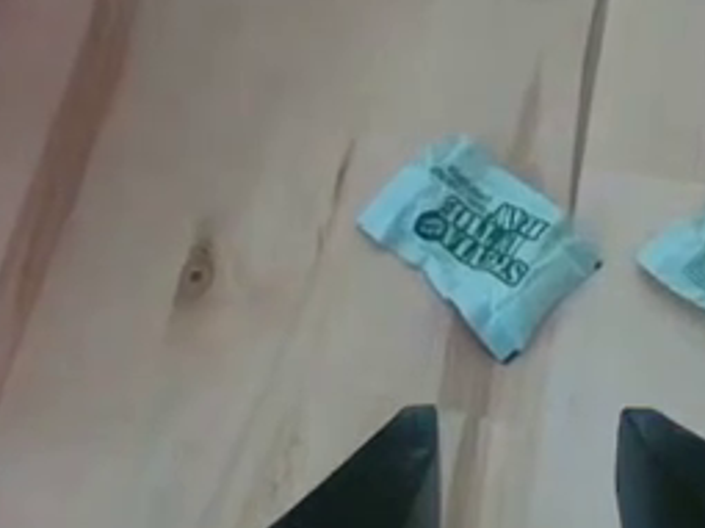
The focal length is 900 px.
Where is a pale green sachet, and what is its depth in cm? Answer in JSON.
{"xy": [457, 214], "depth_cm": 20.7}
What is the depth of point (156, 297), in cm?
20.7
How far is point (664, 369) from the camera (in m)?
0.197
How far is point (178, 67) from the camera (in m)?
0.227
